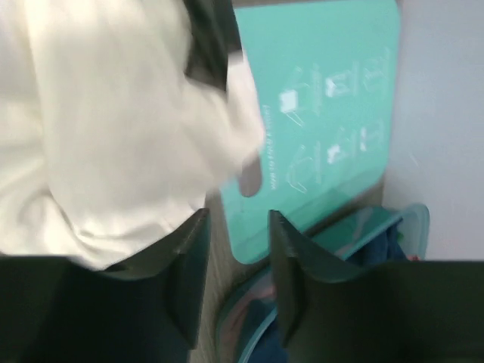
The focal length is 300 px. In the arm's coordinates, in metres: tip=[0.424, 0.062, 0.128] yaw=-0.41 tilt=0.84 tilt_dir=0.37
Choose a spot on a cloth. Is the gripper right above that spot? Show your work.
Cloth: pixel (116, 144)
Where the gripper would land: (158, 172)
Offset right in the image ≈ -0.026 m
Offset up in the image ≈ 0.024 m
Image right, in the arm's axes = (cos(yaw), sin(yaw)) = (cos(-0.41), sin(-0.41)) = (0.917, -0.399)
Image up, in the arm's axes = (-sin(yaw), cos(yaw)) = (0.399, 0.917)
Move = offset right × image right + offset up × image up = -0.026 × (0.917, -0.399) + 0.024 × (0.399, 0.917) = (-0.014, 0.032) m
New position = tip + move = (0.424, 0.062) + (-0.014, 0.032) = (0.410, 0.094) m
Length of the move = √((-0.014)² + 0.032²) = 0.035 m
Lined up (within 0.02 m)? 0.035 ≥ 0.02, so no
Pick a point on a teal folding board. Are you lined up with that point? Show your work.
Teal folding board: pixel (323, 56)
Where the gripper would land: (158, 172)
Offset right in the image ≈ 0.190 m
Offset up in the image ≈ 0.092 m
Image right, in the arm's axes = (cos(yaw), sin(yaw)) = (cos(-0.41), sin(-0.41)) = (0.917, -0.399)
Image up, in the arm's axes = (-sin(yaw), cos(yaw)) = (0.399, 0.917)
Move = offset right × image right + offset up × image up = 0.190 × (0.917, -0.399) + 0.092 × (0.399, 0.917) = (0.211, 0.009) m
New position = tip + move = (0.424, 0.062) + (0.211, 0.009) = (0.635, 0.071) m
Length of the move = √(0.211² + 0.009²) = 0.211 m
Lined up (within 0.02 m)? 0.211 ≥ 0.02, so no
